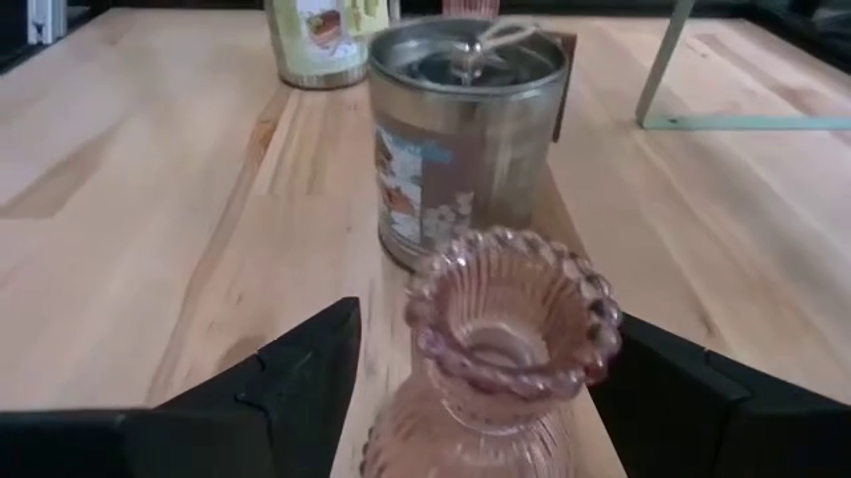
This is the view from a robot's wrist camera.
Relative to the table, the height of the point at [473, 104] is 8.6 centimeters.
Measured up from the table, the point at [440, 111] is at 8.3 centimeters.
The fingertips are 6.1 centimeters off the table.
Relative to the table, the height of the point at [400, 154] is 6.2 centimeters.
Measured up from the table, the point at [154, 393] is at 0.0 centimeters.
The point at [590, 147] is 0.0 centimeters above the table.
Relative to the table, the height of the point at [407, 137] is 7.0 centimeters.
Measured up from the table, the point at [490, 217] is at 3.6 centimeters.
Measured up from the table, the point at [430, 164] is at 6.2 centimeters.
